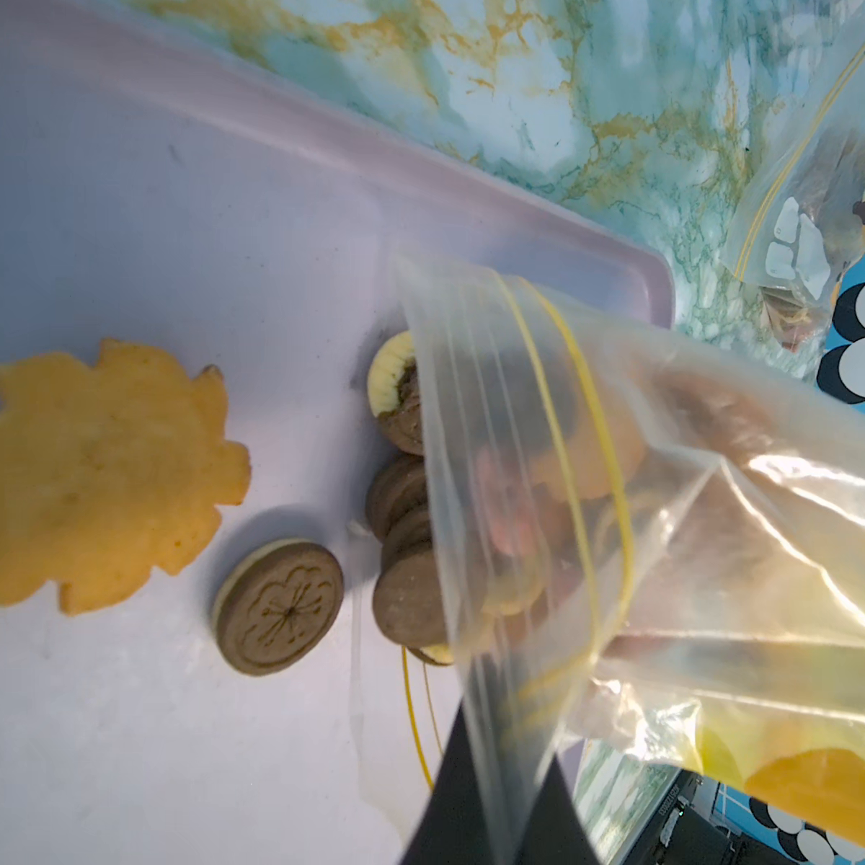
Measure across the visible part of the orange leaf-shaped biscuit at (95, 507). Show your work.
Physical size: about 4.7 cm
Edges: (42, 355), (127, 596)
Apparent size = sqrt((127 - 42)^2 + (596 - 355)^2) = 256 px
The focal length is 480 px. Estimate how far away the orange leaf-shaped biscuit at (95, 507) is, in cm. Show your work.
Depth = focal length * physical size / apparent size = 480 * 4.7 / 256 = 8.8 cm
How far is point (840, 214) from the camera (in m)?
0.362
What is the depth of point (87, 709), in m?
0.101
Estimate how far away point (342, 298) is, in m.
0.125
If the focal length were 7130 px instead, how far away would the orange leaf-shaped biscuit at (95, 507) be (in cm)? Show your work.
Depth = focal length * physical size / apparent size = 7130 * 4.7 / 256 = 130.9 cm
